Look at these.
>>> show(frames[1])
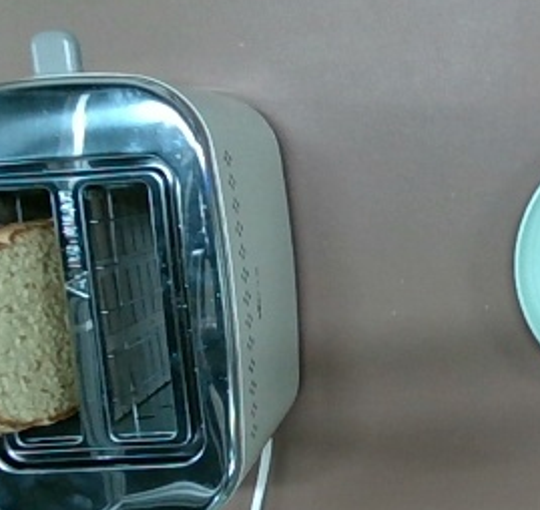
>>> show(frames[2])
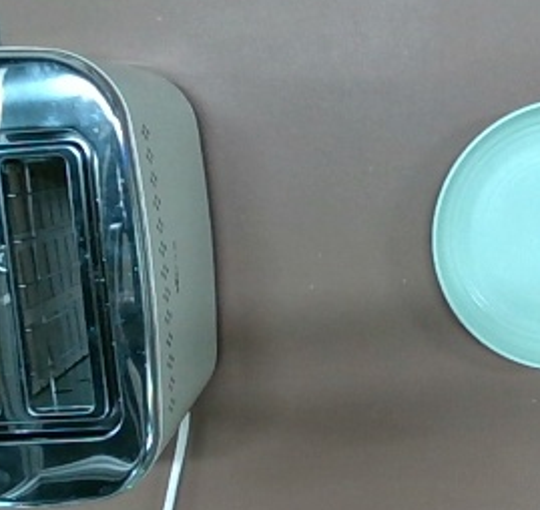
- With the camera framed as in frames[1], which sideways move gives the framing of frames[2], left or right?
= right
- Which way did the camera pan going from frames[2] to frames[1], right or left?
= left
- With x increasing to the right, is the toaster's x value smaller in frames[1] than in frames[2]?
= no
